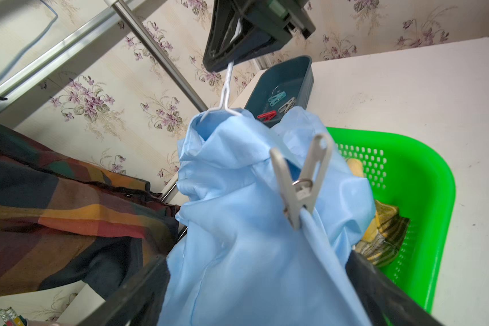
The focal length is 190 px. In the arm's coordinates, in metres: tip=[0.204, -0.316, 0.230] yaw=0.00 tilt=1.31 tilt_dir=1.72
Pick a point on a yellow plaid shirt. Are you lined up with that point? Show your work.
Yellow plaid shirt: pixel (382, 232)
Where the gripper would land, going straight down: (346, 323)
Error right in the image: about 0.074 m
Error up in the image: about 0.076 m
Image right, in the arm's axes = (cos(yaw), sin(yaw)) = (cos(0.00), sin(0.00)) = (1.000, 0.000)
Image up, in the arm's axes = (-sin(yaw), cos(yaw)) = (0.000, 1.000)
Move = error right * image right + error up * image up = 0.074 * (1.000, 0.000) + 0.076 * (0.000, 1.000) = (0.074, 0.076) m
New position = tip + move = (0.204, -0.316) + (0.074, 0.076) = (0.278, -0.240) m
Distance to move = sqrt(0.074^2 + 0.076^2) = 0.106 m
Lined up (within 0.02 m)? 0.106 >= 0.02, so no
